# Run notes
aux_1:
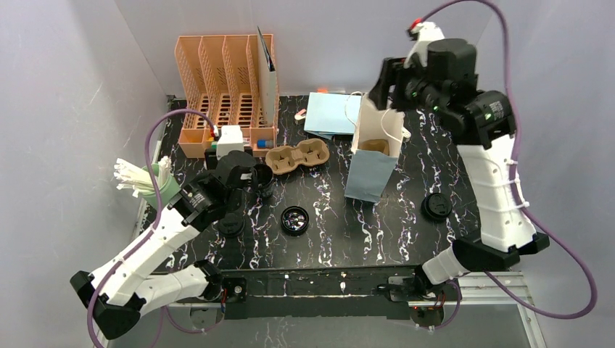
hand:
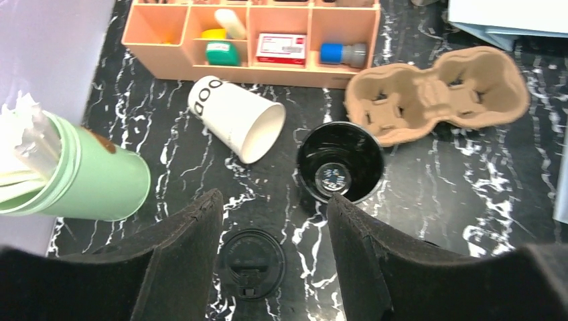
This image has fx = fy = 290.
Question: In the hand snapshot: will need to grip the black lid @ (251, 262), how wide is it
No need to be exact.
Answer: About 8 centimeters

